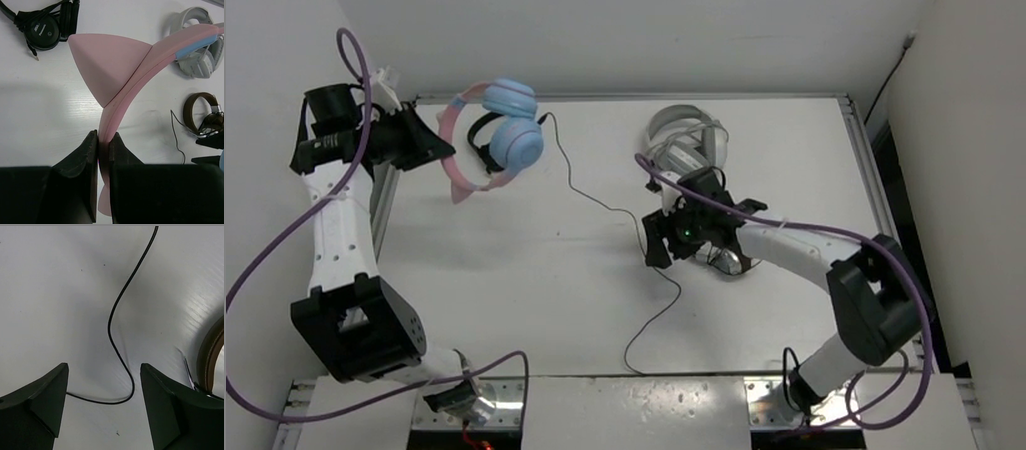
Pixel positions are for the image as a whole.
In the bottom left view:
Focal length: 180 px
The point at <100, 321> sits 21.7 cm from the camera.
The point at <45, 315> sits 23.6 cm from the camera.
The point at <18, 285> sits 23.8 cm from the camera.
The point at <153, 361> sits 20.8 cm from the camera.
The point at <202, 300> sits 18.3 cm from the camera.
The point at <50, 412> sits 10.0 cm from the camera.
